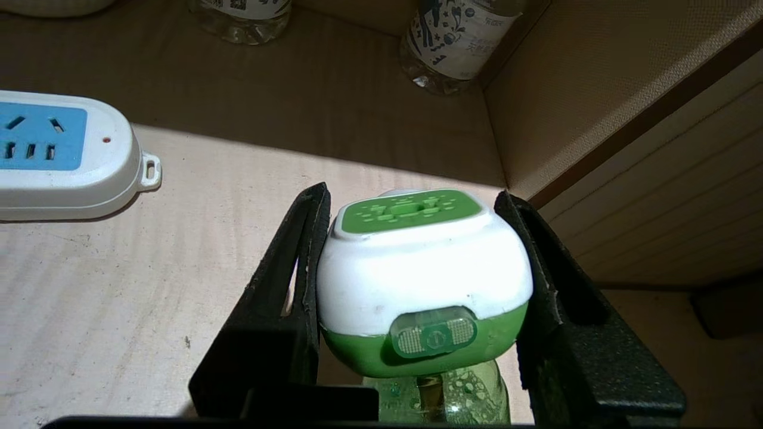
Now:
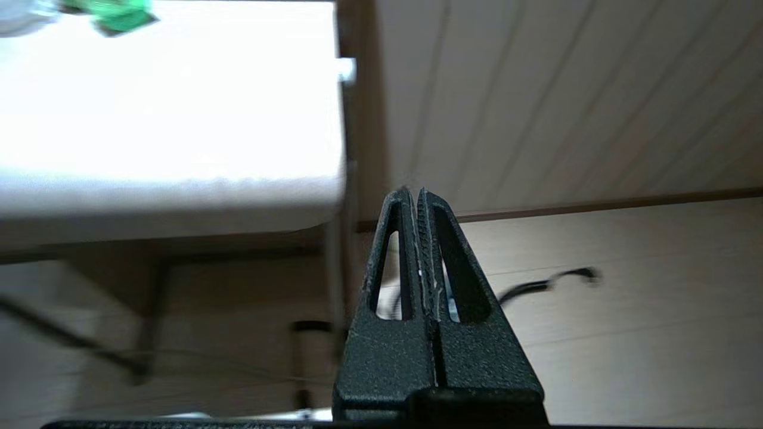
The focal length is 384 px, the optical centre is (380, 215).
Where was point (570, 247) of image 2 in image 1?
hidden
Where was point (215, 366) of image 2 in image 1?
out of view
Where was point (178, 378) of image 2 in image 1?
out of view
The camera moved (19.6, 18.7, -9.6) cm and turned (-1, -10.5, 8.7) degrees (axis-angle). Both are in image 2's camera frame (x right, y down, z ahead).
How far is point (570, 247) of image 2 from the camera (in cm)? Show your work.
Match in image 1: hidden, so can't triangulate
Depth by eye ≈ 105.8 cm
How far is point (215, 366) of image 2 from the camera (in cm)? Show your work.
Match in image 1: out of view, so can't triangulate
Depth by eye ≈ 83.4 cm
